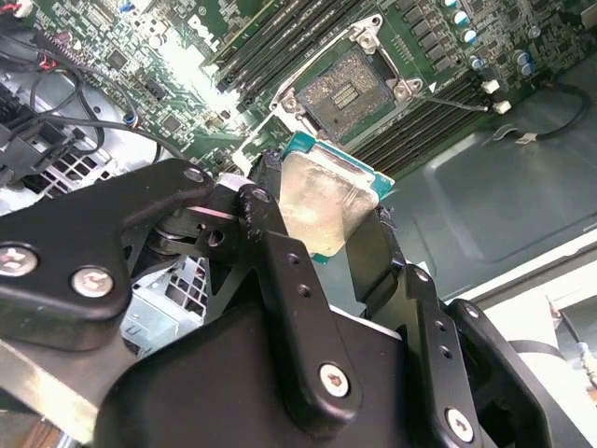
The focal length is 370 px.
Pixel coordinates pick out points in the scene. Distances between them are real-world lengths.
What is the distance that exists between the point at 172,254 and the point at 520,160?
0.814 feet

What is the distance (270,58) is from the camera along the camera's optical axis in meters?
0.269

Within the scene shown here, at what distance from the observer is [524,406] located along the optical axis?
0.282 ft

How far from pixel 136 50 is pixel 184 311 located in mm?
210

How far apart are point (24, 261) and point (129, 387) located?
0.085 ft

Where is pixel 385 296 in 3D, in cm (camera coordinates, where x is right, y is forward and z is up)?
(2.9, 11.9, -2.4)

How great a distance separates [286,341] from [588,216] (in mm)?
203

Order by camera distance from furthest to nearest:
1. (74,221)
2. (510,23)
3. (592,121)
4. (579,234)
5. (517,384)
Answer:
1. (510,23)
2. (592,121)
3. (579,234)
4. (517,384)
5. (74,221)

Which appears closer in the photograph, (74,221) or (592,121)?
(74,221)

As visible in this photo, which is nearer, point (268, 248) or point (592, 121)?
point (268, 248)

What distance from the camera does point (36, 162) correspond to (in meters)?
0.241

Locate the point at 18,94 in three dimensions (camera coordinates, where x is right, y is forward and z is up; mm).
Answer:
(-210, 276, 96)

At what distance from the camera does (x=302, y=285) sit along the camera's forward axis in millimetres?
80

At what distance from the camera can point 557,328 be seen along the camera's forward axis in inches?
16.99

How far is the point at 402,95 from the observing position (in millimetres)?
280

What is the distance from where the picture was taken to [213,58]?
27.1cm

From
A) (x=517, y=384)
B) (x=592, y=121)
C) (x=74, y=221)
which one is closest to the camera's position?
(x=74, y=221)

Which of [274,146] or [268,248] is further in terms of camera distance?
[274,146]

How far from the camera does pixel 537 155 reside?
24.6 centimetres

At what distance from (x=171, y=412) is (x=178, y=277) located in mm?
298

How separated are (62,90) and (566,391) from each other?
0.490 metres

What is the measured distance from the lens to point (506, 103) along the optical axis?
0.882 feet

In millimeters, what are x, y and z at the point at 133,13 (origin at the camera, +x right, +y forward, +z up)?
(-113, 255, 145)
